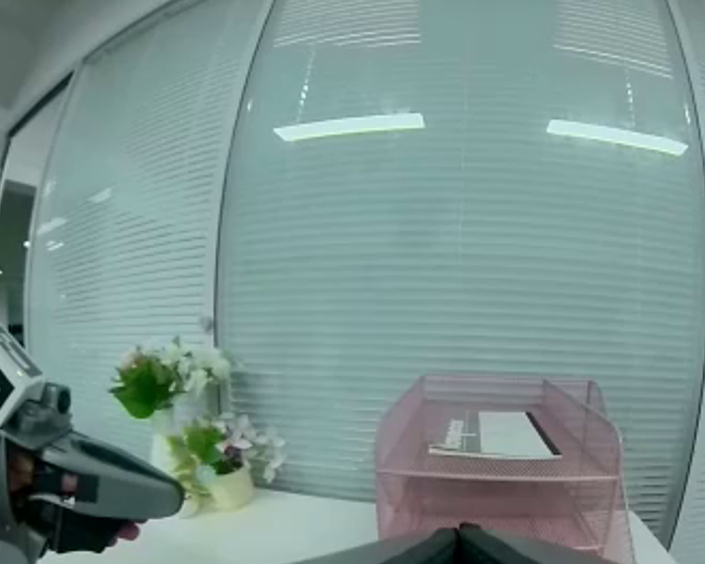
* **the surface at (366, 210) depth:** 689 millimeters
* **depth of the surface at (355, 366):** 644 millimeters
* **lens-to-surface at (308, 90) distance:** 800 millimeters
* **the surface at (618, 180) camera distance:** 521 millimeters
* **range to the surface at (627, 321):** 469 millimeters
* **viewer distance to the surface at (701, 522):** 299 millimeters
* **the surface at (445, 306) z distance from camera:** 600 millimeters
